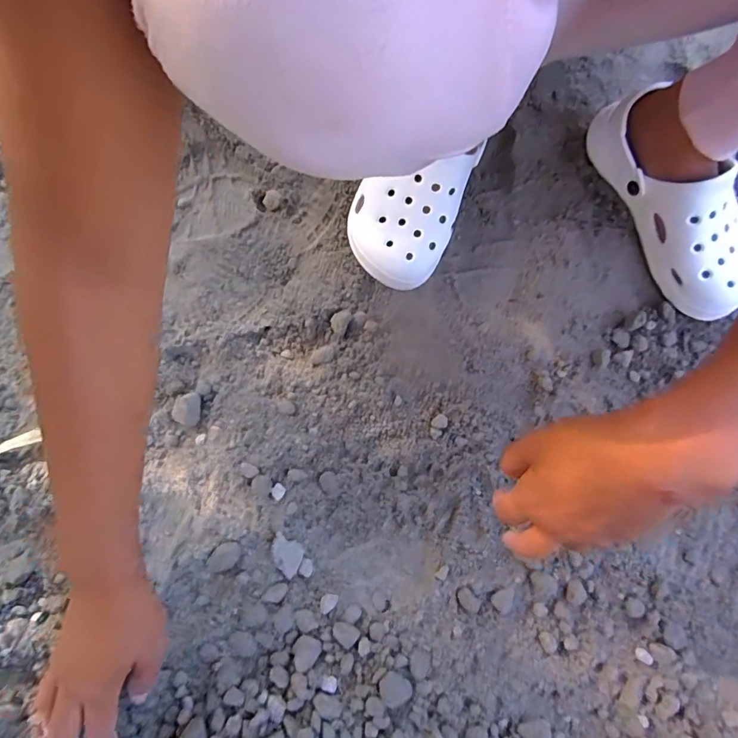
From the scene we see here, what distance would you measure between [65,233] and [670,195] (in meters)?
0.507

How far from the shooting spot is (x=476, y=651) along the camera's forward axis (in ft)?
1.308

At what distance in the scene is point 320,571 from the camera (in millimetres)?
433

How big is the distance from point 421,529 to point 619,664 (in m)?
0.209

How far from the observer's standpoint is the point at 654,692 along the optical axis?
1.333 ft

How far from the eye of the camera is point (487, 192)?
515 mm

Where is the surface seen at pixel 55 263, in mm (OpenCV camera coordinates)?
(-171, -57, 251)

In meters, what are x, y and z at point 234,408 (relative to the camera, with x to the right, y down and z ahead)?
(-0.135, 0.040, 0.463)

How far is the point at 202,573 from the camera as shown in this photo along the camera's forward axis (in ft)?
1.415

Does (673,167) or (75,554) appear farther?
(673,167)

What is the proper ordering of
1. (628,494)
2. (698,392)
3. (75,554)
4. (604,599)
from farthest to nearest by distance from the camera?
(604,599) → (75,554) → (628,494) → (698,392)

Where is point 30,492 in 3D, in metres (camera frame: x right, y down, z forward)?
(-0.321, 0.117, 0.438)

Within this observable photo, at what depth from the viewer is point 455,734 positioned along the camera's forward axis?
38.1 centimetres

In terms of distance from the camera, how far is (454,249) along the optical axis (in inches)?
19.96

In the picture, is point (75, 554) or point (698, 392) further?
point (75, 554)

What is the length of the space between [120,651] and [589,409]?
1.542 ft

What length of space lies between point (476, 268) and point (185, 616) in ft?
1.455

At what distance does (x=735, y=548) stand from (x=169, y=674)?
1.772ft

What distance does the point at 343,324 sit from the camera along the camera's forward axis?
0.486 metres

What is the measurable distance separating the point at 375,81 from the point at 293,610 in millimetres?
409

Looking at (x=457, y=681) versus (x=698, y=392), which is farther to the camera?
(x=457, y=681)

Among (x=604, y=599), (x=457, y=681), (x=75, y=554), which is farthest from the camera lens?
(x=604, y=599)

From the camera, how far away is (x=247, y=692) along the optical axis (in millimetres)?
386
